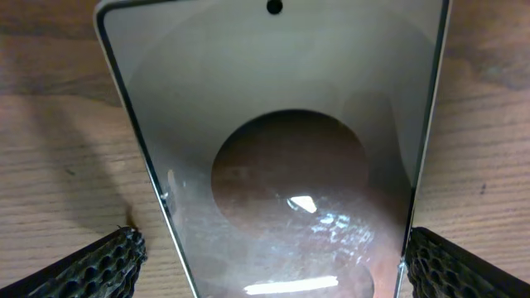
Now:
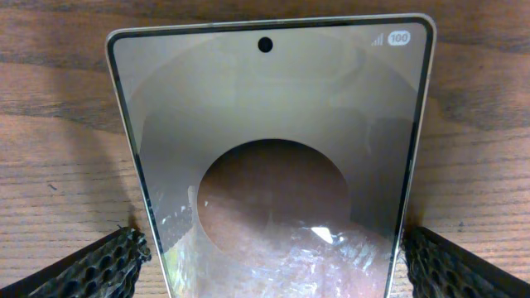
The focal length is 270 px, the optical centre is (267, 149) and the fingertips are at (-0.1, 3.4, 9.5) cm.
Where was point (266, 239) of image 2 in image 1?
[284, 213]
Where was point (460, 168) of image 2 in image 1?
[487, 130]
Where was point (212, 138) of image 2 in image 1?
[221, 115]
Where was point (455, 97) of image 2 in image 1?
[487, 57]
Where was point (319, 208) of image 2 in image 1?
[337, 178]
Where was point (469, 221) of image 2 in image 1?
[492, 183]
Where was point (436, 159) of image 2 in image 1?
[464, 122]
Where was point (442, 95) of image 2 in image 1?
[475, 55]
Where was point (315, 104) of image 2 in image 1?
[332, 69]
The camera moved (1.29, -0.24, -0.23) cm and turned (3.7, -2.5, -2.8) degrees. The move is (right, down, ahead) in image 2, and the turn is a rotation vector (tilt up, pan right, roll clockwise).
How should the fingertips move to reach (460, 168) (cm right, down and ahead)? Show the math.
In image 1: (487, 130)
Lens distortion: small
With the camera's turn undone = (487, 130) rotated by (-3.7, 2.5, 2.8) degrees = (507, 159)
Shift in x = 507 - 460 = 47 px
Pixels from centre = 507 - 267 = 240 px
Depth = (focal length × move right - pixels from centre × move ahead) / shift = (270 × 1.29 - 240 × (-0.23)) / 47 = (348.3 - (-55.2)) / 47 = 403.5 / 47 = 8.6 cm
Right of the camera = (x - centre x) × depth / focal length = (460 - 267) × 8.6 / 270 = 6.1 cm
Down from the camera = (y - centre y) × depth / focal length = (168 - 149) × 8.6 / 270 = 0.6 cm
Offset = (right, down, depth) - fingertips = (6.1, 0.6, 8.6) - (-0.1, 3.4, 9.5) = (6.2, -2.8, -0.9) cm
Between the fingers? no
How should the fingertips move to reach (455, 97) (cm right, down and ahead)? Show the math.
In image 1: (487, 57)
Lens distortion: small
With the camera's turn undone = (487, 57) rotated by (-3.7, 2.5, 2.8) degrees = (507, 84)
Shift in x = 507 - 455 = 52 px
Pixels from centre = 507 - 267 = 240 px
Depth = (focal length × move right - pixels from centre × move ahead) / shift = (270 × 1.29 - 240 × (-0.23)) / 52 = (348.3 - (-55.2)) / 52 = 403.5 / 52 = 7.8 cm
Right of the camera = (x - centre x) × depth / focal length = (455 - 267) × 7.8 / 270 = 5.4 cm
Down from the camera = (y - centre y) × depth / focal length = (97 - 149) × 7.8 / 270 = -1.5 cm
Offset = (right, down, depth) - fingertips = (5.4, -1.5, 7.8) - (-0.1, 3.4, 9.5) = (5.5, -4.9, -1.7) cm
Between the fingers? no
